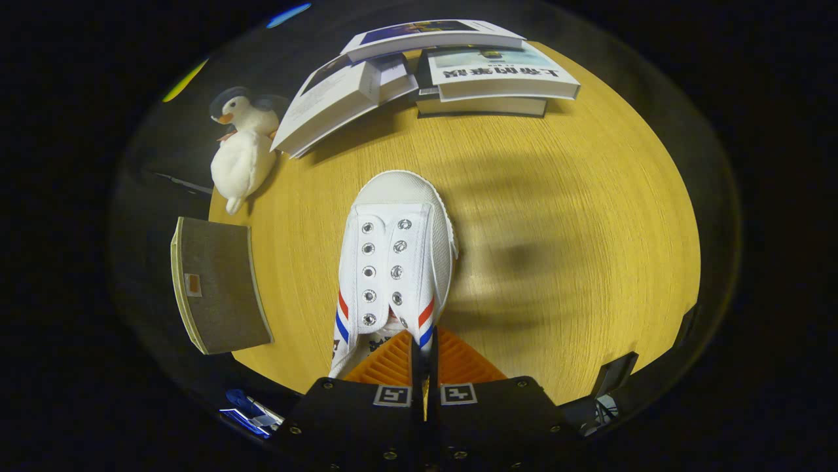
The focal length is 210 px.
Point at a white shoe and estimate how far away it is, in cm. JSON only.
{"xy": [400, 246], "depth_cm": 13.2}
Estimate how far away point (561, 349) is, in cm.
16.9
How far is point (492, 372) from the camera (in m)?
0.081
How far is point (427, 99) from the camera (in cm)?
19.3
